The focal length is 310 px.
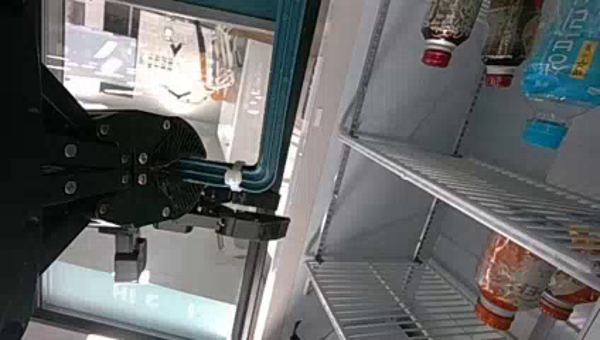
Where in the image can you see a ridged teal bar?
(283, 85)

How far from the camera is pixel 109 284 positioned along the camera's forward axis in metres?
1.55

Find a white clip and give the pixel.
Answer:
[235,174]
